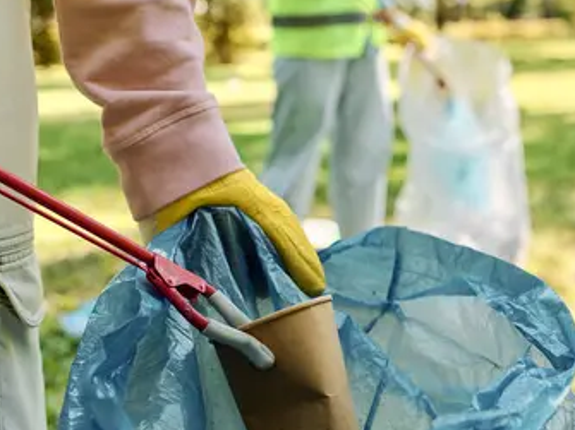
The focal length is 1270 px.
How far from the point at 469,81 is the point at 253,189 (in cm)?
282

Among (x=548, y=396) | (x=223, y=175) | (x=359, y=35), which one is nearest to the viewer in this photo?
(x=548, y=396)

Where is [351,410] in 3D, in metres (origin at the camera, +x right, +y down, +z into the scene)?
(0.06, 0.18, 1.15)

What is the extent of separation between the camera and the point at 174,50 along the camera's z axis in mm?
1229

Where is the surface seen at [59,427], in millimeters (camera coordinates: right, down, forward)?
(-180, 168, 1003)

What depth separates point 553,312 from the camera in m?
1.20

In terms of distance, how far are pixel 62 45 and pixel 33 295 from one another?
0.83 ft

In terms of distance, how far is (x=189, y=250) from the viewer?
3.96 ft

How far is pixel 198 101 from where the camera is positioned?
123cm

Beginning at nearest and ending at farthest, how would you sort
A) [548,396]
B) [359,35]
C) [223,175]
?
1. [548,396]
2. [223,175]
3. [359,35]

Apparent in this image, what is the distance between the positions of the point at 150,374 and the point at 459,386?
0.34 m

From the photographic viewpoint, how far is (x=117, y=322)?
108cm

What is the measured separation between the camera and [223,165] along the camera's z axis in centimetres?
121

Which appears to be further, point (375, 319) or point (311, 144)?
point (311, 144)

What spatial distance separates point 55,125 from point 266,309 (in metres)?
9.39

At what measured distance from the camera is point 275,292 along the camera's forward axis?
1214mm

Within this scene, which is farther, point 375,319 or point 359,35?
point 359,35

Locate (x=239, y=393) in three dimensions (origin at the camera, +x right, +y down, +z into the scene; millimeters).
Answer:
(-43, 159, 1131)

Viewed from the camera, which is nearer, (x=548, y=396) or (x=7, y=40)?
(x=548, y=396)

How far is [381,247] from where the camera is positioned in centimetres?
135

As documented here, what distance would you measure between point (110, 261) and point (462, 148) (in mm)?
1464

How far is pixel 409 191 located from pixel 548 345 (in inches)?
116

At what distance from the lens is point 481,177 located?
389 centimetres
